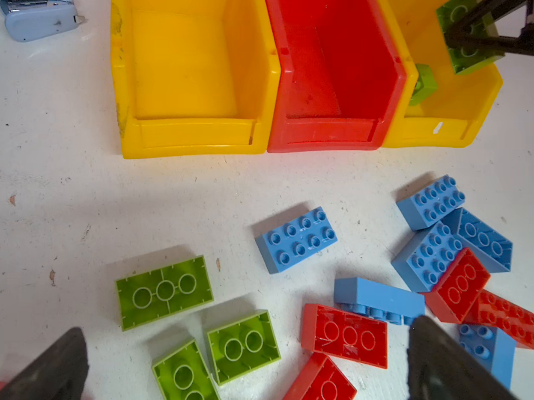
<question>If the red lego seen at (339,333) tows the green brick seen at (156,294) behind it, which way is the pair heading in the image, right or left?</question>
<answer>Right</answer>
<question>If this image had been mistakenly mirrored left-to-right, on which side of the green brick seen at (156,294) would the red lego seen at (339,333) appear, right or left?</question>
<answer>Left</answer>
